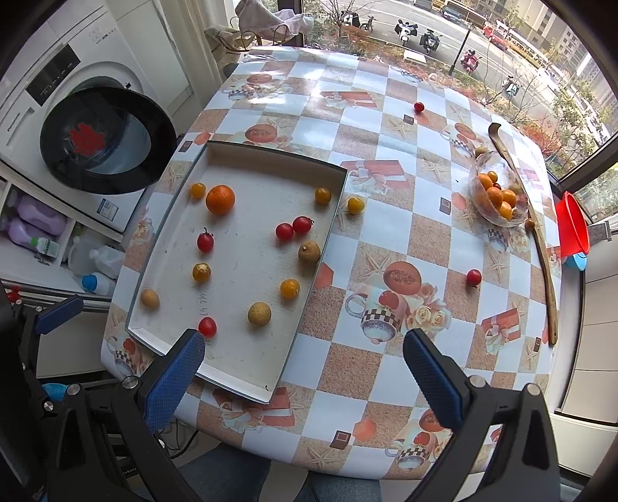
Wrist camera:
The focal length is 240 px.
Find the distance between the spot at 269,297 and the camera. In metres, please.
Roughly 0.272 m.
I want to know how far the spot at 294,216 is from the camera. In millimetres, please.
294 mm or so.
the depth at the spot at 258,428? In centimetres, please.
Roughly 23.5 cm.
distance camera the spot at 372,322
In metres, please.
That's 0.267 m.
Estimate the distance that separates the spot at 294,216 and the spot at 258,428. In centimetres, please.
They're about 27.0 cm apart.
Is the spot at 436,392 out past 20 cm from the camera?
No.
